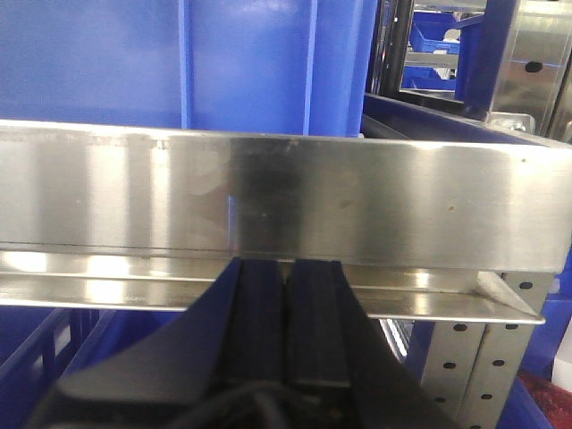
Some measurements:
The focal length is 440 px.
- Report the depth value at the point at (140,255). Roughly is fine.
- 0.24 meters or so.
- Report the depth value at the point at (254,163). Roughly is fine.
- 0.22 meters or so.
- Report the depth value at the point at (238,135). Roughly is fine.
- 0.21 meters or so.
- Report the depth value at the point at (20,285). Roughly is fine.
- 0.24 meters or so.
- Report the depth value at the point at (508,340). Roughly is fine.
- 0.39 meters or so.
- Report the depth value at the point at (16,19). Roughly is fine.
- 0.23 meters or so.
